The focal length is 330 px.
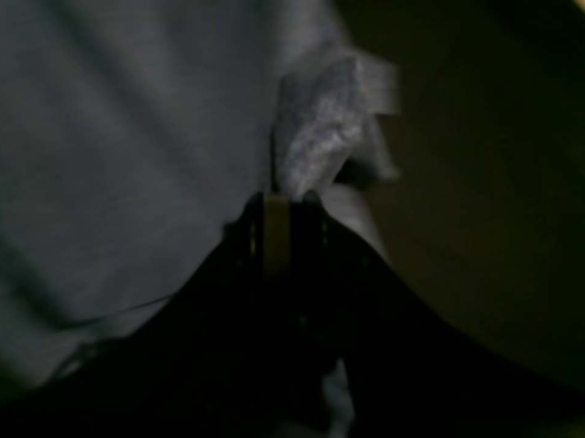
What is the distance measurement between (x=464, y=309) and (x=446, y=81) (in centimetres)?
19.5

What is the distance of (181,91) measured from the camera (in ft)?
0.69

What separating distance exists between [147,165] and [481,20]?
1.150 ft

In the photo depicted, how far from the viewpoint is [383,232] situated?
24.0 cm

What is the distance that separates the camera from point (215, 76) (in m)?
0.22

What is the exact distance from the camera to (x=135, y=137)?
0.20 meters

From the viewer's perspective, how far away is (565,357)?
0.27 metres

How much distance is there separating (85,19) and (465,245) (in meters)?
0.30

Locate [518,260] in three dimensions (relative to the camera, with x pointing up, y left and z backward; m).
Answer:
(-0.034, -0.186, -0.274)

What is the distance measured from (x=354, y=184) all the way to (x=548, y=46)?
1.010ft

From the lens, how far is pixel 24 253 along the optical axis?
0.555ft

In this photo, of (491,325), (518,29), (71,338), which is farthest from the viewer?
(518,29)

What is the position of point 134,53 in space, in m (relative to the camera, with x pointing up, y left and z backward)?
(0.103, 0.099, -0.207)

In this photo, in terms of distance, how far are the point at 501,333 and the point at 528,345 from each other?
28 mm

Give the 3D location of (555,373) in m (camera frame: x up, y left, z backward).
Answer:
(-0.121, -0.207, -0.261)

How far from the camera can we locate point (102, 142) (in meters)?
0.19

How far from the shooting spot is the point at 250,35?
24.0 centimetres

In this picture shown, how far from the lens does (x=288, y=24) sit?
255 millimetres

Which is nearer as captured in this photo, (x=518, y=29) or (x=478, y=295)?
(x=478, y=295)

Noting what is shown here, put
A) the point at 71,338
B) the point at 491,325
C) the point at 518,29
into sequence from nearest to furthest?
the point at 71,338 → the point at 491,325 → the point at 518,29

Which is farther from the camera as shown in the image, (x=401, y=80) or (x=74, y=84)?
(x=401, y=80)

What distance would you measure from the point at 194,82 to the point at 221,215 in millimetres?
90
